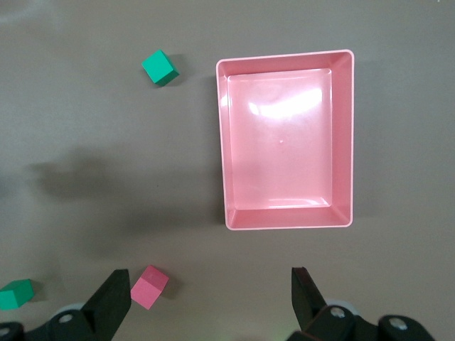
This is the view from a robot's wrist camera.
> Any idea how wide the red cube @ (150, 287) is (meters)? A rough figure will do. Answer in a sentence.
The red cube @ (150, 287) measures 0.06 m across.
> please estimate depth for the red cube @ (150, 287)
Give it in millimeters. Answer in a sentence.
The estimated depth of the red cube @ (150, 287) from the camera is 623 mm.
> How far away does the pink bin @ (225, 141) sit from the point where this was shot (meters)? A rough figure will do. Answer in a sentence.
Along the camera's viewing axis, the pink bin @ (225, 141) is 0.55 m out.
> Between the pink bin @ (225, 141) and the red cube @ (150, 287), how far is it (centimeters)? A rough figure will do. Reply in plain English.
Straight-line distance, the red cube @ (150, 287) to the pink bin @ (225, 141): 37 cm.
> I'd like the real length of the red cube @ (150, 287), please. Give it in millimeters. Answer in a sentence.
The longest visible dimension of the red cube @ (150, 287) is 84 mm.
